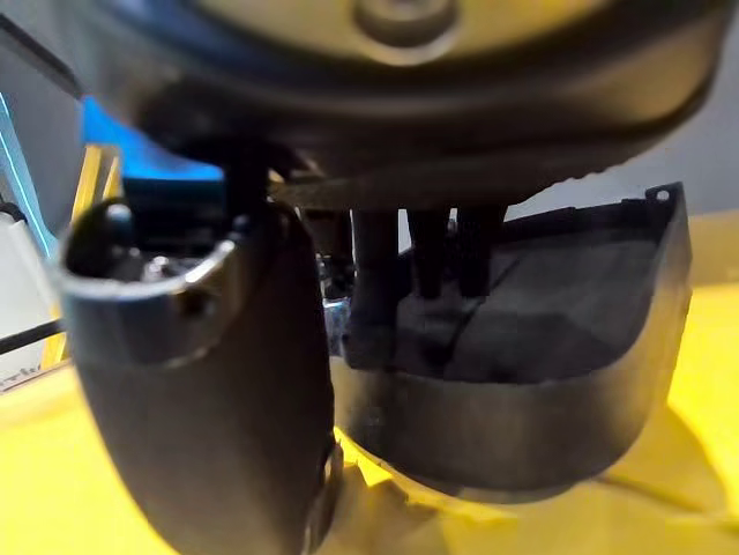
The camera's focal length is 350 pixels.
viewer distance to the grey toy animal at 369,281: Not visible.
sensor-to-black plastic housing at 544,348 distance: 10 centimeters.
